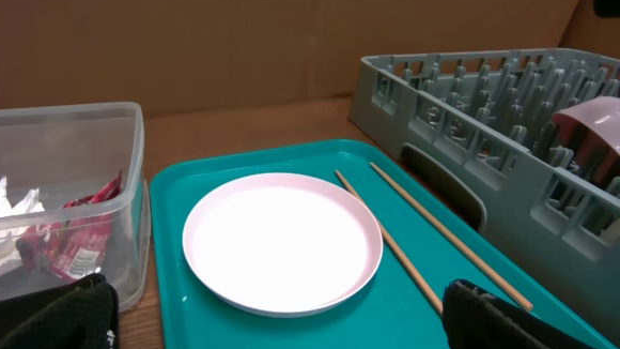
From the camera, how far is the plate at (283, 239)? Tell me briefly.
The camera sees the plate at (283, 239) at a depth of 34.3 centimeters.
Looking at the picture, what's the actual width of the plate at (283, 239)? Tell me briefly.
The width of the plate at (283, 239) is 18.3 centimeters.
